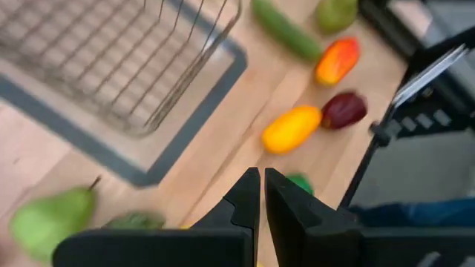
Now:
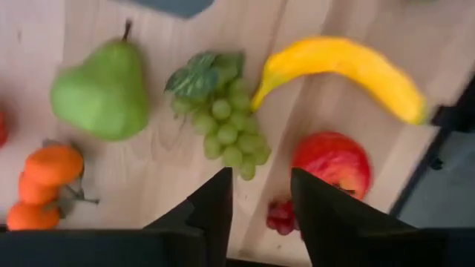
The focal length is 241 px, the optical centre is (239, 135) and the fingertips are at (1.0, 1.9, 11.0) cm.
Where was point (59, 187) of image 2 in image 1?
out of view
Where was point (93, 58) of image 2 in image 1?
[61, 197]
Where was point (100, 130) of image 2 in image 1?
[36, 248]
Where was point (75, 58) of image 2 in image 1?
[47, 189]
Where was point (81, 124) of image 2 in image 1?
[24, 242]
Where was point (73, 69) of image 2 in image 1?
[42, 200]
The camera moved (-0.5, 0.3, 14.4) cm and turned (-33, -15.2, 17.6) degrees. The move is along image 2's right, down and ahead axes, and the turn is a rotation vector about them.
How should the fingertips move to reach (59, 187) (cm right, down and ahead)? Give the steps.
Same point in image 1: out of view, so can't triangulate
Estimated depth ≈ 24.9 cm
Right of the camera ≈ -18.8 cm
Down from the camera ≈ 5.4 cm
From the fingertips = (right, down, depth) − fingertips = (-18.8, 5.4, 24.9) − (1.0, 1.9, 11.0) = (-19.8, 3.5, 13.9) cm
Between the fingers? no
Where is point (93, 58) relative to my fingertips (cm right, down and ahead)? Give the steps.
Same point in image 1: (61, 197)
Lens distortion: small
Corrected for the turn = (61, 197) rotated by (33, 15.2, -17.6) degrees = (151, 92)
Shift in x = 151 − 93 = 58 px
Pixels from centre = 151 − 239 = -88 px
Depth = (focal length × move right − pixels from centre × move ahead) / shift = (241 × (-0.5) − (-88) × 14.4) / 58 = (-120.5 − (-1267.2)) / 58 = 1146.7 / 58 = 19.8 cm
Right of the camera = (x − centre x) × depth / focal length = (93 − 239) × 19.8 / 241 = -12.0 cm
Down from the camera = (y − centre y) × depth / focal length = (58 − 135) × 19.8 / 241 = -6.3 cm
From the fingertips = (right, down, depth) − fingertips = (-12.0, -6.3, 19.8) − (1.0, 1.9, 11.0) = (-13.0, -8.2, 8.8) cm
Between the fingers? no
